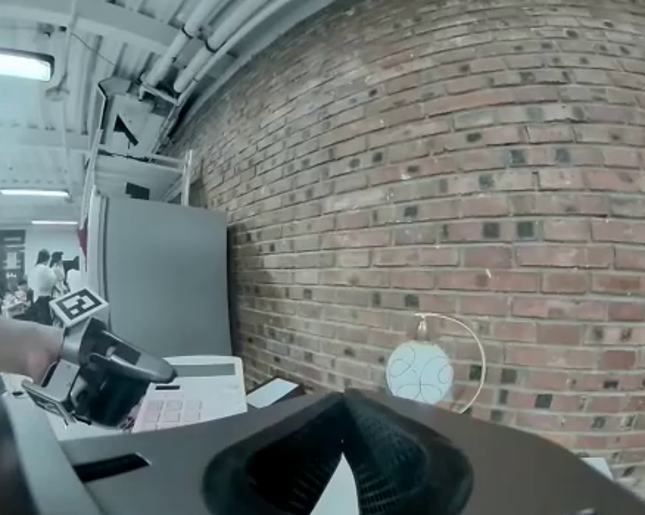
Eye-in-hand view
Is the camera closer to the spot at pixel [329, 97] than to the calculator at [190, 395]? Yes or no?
no
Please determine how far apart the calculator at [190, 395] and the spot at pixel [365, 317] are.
It's about 50.5 centimeters.
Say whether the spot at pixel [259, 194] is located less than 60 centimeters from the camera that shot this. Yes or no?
no
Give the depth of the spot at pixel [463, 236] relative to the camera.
Somewhere near 47.3 centimeters.
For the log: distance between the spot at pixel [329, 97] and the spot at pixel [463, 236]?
Best guess: 67.9 centimeters.
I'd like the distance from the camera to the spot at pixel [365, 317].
62.7 centimeters, roughly.
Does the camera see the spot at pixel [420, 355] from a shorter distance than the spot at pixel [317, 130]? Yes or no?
yes
